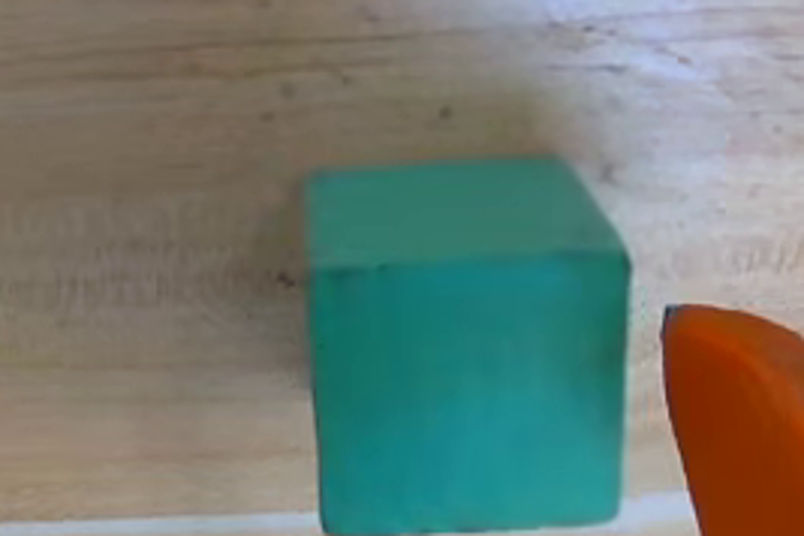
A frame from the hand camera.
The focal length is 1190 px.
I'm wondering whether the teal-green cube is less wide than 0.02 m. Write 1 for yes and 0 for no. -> 0
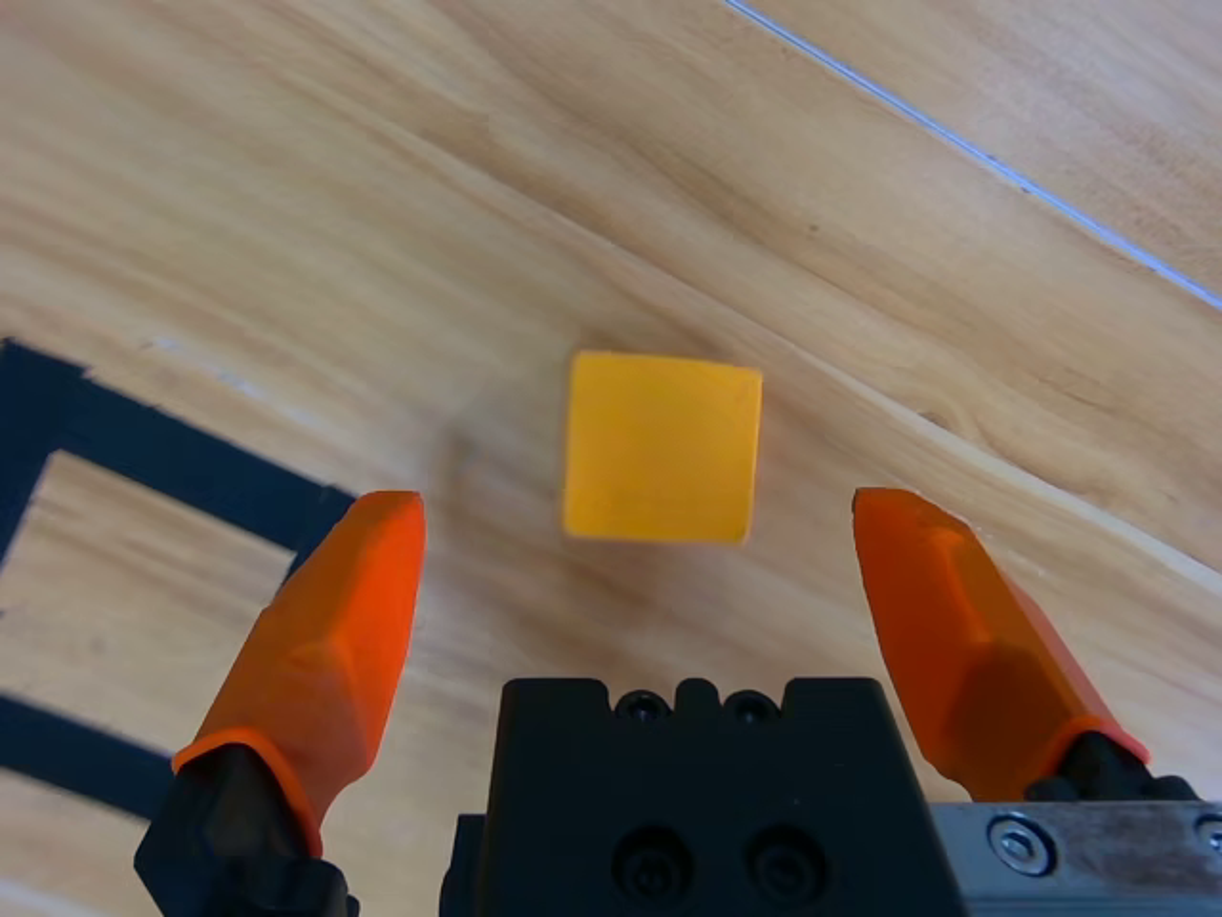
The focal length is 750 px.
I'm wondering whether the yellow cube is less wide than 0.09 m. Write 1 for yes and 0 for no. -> 1
